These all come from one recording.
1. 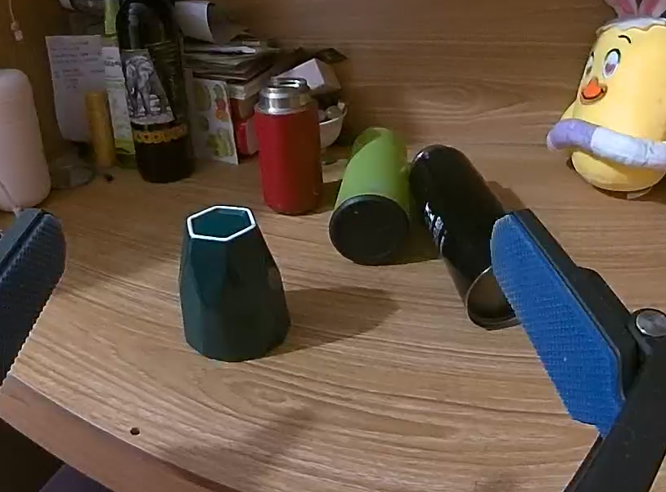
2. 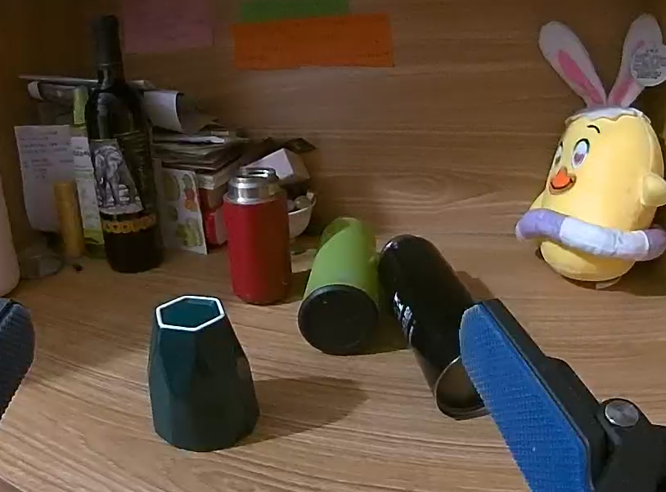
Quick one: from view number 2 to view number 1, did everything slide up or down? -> up
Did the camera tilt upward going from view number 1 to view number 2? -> yes
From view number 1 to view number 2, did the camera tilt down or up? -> up
